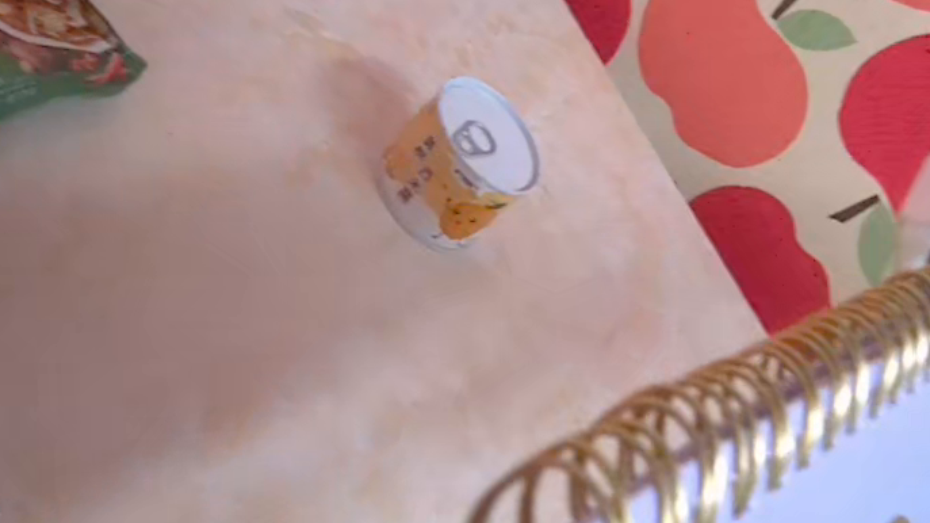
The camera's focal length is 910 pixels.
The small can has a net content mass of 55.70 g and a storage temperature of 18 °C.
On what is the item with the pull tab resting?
A pale pinkish, mottled surface

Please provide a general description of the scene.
A small can with a pull-tab lid and an orange and white label stands on a pale pinkish, mottled surface. A metallic spiral binding crosses the lower right corner, and a fruit-patterned surface with red and coral shapes appears at the upper right. Part of a green package is visible at the upper left.

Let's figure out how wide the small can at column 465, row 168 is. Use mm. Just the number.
93

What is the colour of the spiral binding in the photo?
Gold

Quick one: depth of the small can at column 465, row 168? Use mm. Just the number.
495

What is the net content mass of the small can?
The net content mass of the small can is 55.70 g.

